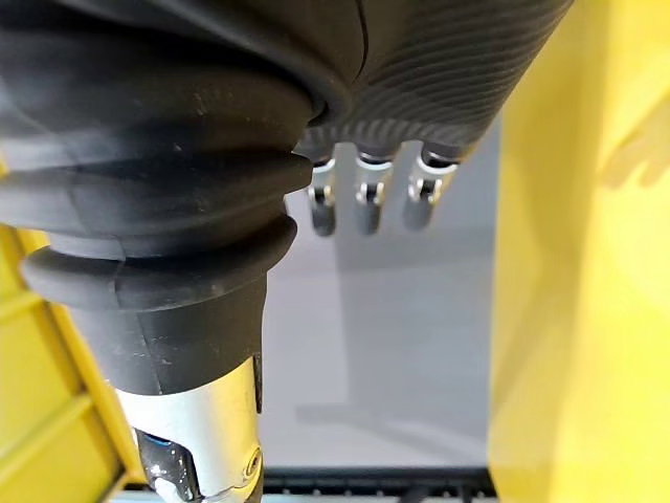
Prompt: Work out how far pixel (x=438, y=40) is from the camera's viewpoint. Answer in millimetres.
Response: approx. 62 millimetres

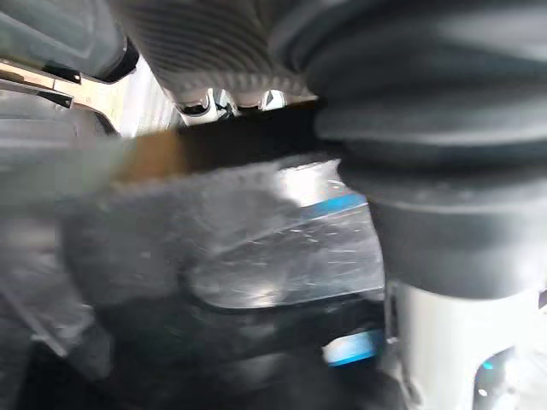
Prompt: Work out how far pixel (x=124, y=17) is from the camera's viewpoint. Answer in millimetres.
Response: approx. 70 millimetres

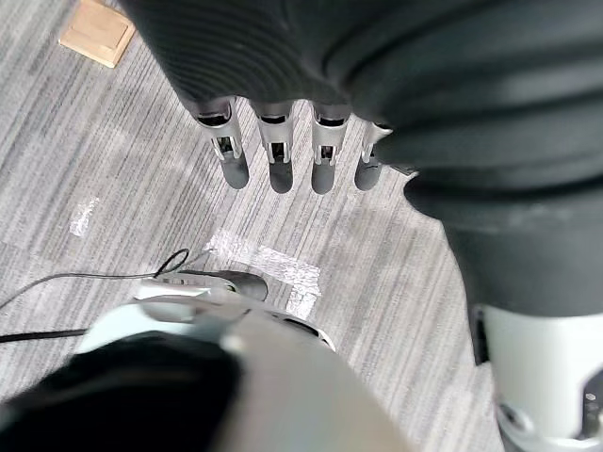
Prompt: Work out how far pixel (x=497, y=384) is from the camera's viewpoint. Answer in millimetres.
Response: approx. 66 millimetres

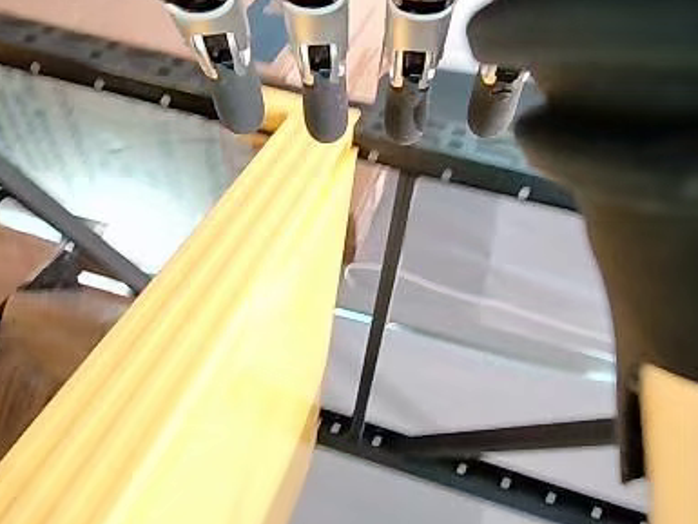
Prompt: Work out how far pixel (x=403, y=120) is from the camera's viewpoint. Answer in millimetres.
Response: approx. 168 millimetres

